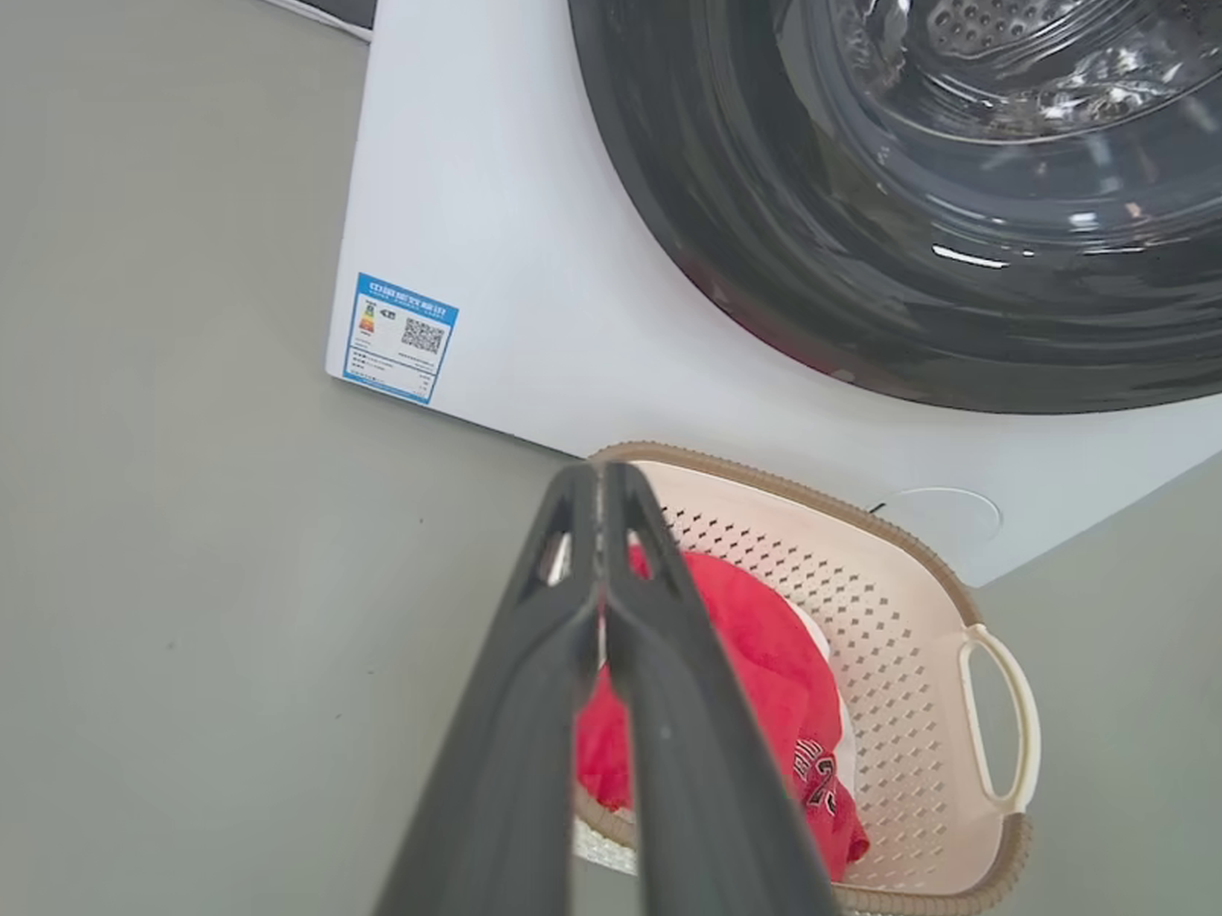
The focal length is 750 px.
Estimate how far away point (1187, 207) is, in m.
0.39
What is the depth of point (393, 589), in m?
0.55
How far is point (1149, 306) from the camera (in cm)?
41.1
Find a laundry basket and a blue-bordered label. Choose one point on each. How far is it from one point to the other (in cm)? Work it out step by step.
Laundry basket: at (845, 566), depth ~ 55.9 cm
Blue-bordered label: at (405, 323), depth ~ 57.3 cm
Gap across the image ~ 38.0 cm
Depth gap = 57.3 - 55.9 = 1.4 cm
Straight-line distance = sqrt(gap across the image**2 + depth gap**2) = sqrt(38.0**2 + 1.4**2) = 38.0 cm
